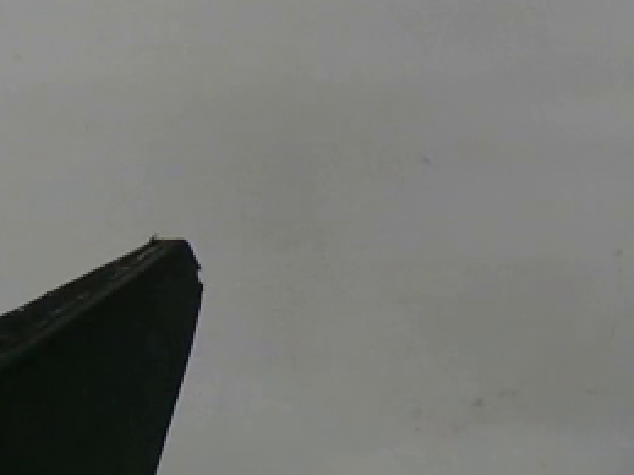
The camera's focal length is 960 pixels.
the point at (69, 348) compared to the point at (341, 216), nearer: point at (69, 348)
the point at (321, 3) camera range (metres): 0.306
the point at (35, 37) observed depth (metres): 0.350
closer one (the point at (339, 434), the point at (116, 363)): point at (116, 363)
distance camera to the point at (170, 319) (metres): 0.150
